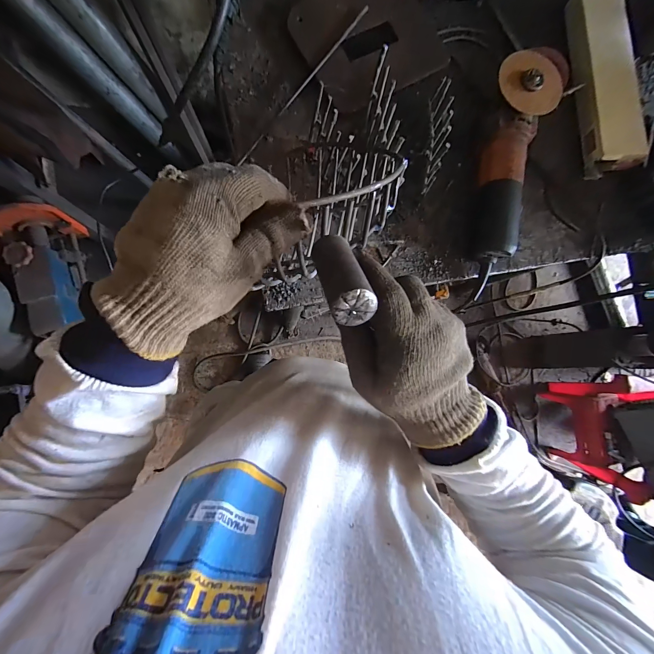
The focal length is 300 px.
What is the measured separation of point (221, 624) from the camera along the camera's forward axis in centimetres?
13.3

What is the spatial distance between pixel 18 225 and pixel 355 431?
3.631ft

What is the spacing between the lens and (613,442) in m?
1.189

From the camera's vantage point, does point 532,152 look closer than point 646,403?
Yes

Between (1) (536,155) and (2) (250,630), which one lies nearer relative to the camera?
(2) (250,630)

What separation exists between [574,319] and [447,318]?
1642 mm

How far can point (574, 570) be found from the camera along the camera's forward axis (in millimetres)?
236

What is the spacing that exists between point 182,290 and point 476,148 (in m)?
0.518

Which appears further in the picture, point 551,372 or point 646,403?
point 551,372

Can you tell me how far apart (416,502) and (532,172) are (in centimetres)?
55.1

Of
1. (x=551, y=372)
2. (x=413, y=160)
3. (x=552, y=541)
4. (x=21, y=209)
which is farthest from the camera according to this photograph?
(x=551, y=372)

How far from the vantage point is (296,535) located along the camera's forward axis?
0.577 ft

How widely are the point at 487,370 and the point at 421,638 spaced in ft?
4.468

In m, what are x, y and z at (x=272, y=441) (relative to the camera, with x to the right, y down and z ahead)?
(-0.042, 0.088, 0.233)

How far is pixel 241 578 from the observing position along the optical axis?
15.2cm

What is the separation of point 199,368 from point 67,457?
3.582 feet

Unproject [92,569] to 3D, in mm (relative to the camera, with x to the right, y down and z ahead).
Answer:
(-114, 118, 147)

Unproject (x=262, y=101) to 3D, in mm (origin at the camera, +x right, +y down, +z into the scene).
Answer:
(-97, -337, 452)

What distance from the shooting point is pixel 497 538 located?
27.6 cm

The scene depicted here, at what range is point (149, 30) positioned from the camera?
2.556ft

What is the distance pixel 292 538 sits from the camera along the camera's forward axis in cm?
17.2

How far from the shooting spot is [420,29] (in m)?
0.493

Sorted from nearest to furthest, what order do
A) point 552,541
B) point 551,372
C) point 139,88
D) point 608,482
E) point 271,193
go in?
point 271,193
point 552,541
point 139,88
point 608,482
point 551,372
